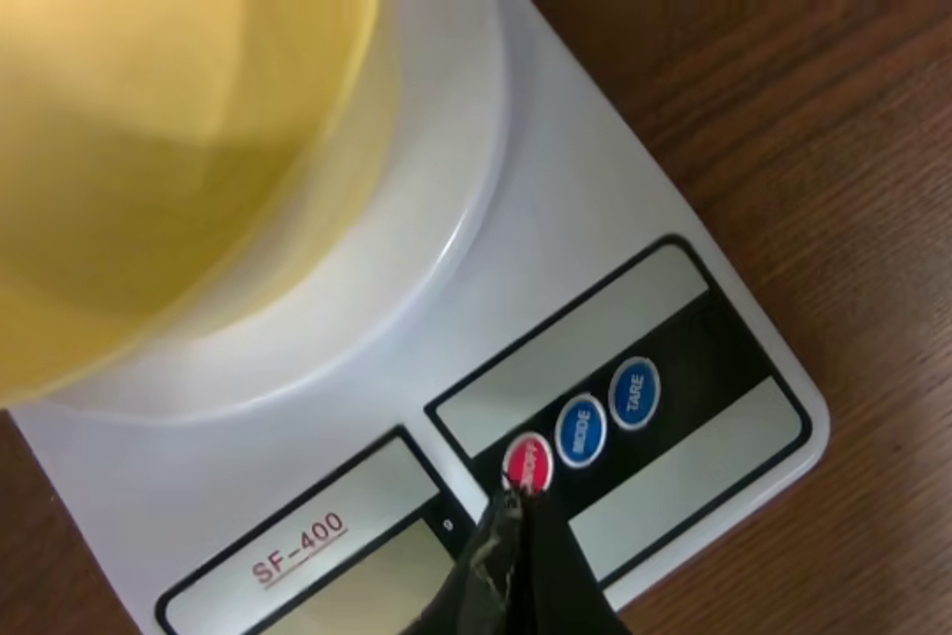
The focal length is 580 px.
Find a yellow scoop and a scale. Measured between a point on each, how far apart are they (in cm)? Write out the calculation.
Yellow scoop: pixel (156, 104), depth ≈ 11.6 cm
Scale: pixel (563, 355), depth ≈ 12.6 cm
Difference in the image plane ≈ 9.8 cm
Depth difference = 12.6 - 11.6 = 1.0 cm
Total distance = √(difference in the image plane² + depth difference²) = √(9.8² + 1.0²) = 9.9 cm
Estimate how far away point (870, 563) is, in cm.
13.8
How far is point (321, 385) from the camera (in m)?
0.12
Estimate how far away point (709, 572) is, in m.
0.14
